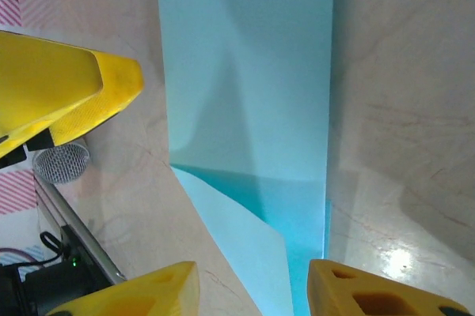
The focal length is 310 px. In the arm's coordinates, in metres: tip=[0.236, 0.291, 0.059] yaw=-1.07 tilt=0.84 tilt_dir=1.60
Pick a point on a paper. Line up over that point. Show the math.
Paper: at (246, 35)
Going straight down, the gripper lands at: (335, 235)
Gap right in the picture ≈ -0.036 m
Gap up in the picture ≈ 0.084 m
Picture right, in the arm's axes = (cos(yaw), sin(yaw)) = (cos(-1.07), sin(-1.07)) = (0.480, -0.877)
Picture up, in the arm's axes = (-sin(yaw), cos(yaw)) = (0.877, 0.480)
Move = gap right × picture right + gap up × picture up = -0.036 × (0.480, -0.877) + 0.084 × (0.877, 0.480) = (0.056, 0.072) m
Goal = tip + move = (0.236, 0.291) + (0.056, 0.072) = (0.292, 0.363) m
Distance to move = √(0.056² + 0.072²) = 0.091 m
Lined up to begin with (within 0.02 m)? 0.091 ≥ 0.02, so no
